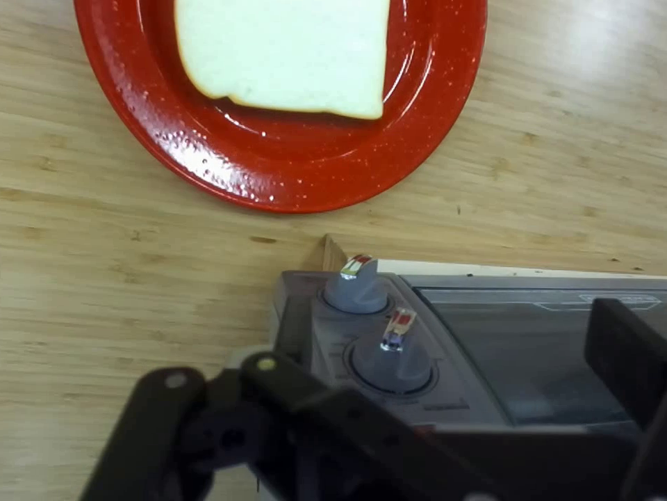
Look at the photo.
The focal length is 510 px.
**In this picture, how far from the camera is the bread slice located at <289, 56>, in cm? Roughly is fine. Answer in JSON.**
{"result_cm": 32}

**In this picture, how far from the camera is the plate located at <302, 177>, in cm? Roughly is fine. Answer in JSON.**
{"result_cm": 35}

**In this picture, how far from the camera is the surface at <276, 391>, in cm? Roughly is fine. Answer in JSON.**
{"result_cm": 11}

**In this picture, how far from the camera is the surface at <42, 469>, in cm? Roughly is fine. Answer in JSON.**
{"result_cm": 39}

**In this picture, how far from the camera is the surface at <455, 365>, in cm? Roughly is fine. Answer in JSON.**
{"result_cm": 23}

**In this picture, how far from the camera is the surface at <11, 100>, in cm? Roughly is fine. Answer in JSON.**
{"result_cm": 32}

